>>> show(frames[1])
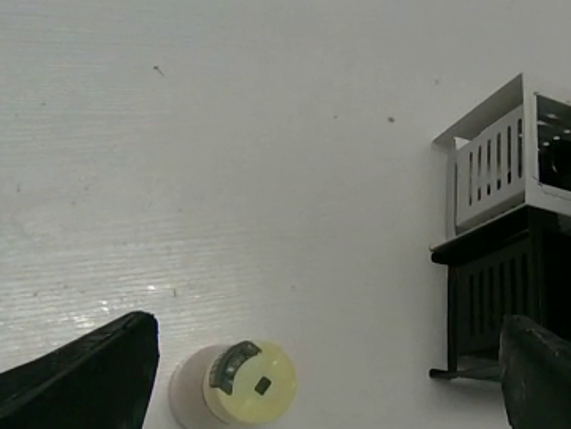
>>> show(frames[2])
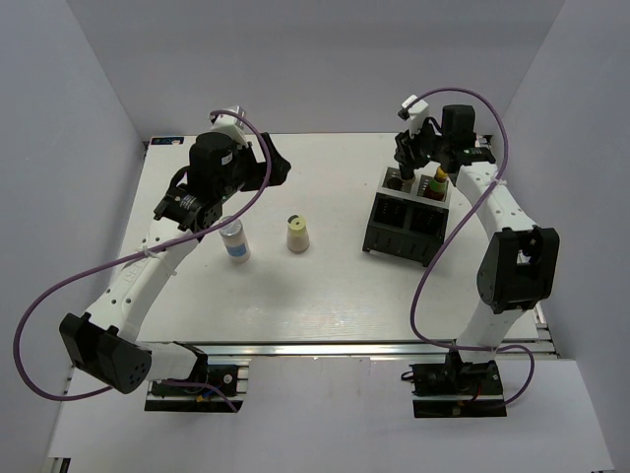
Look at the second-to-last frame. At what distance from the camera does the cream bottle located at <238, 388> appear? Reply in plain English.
Roughly 34.1 cm.
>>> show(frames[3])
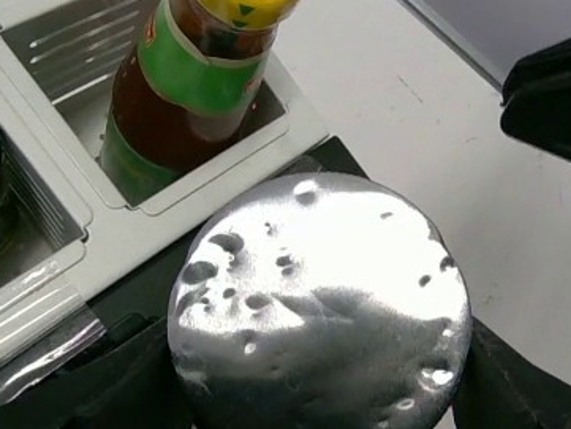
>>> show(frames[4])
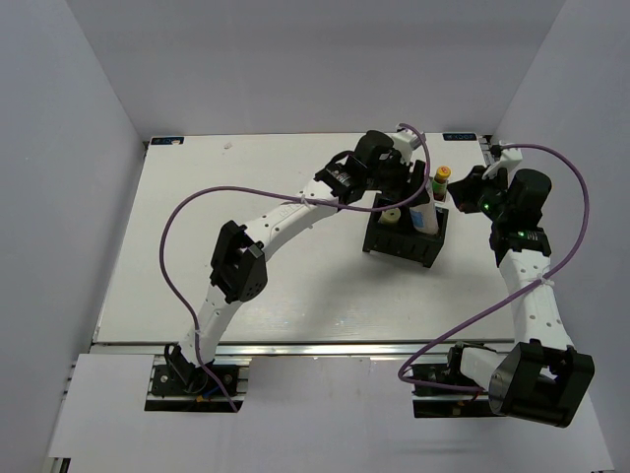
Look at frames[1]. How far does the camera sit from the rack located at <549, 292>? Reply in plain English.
Somewhere near 43.1 cm.
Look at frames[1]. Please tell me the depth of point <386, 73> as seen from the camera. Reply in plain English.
I'd estimate 58.5 cm.
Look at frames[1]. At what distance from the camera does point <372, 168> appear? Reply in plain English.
Maybe 54.5 cm.
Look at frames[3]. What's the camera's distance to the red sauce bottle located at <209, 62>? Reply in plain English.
19.1 cm, roughly.
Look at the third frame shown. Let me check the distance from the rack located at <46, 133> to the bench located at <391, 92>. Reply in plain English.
Roughly 27.4 cm.
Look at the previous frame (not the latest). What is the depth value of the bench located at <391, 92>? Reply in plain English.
I'd estimate 43.7 cm.
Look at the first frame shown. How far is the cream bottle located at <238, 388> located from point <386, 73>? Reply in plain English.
About 35.5 cm.
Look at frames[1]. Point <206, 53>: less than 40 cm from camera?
no
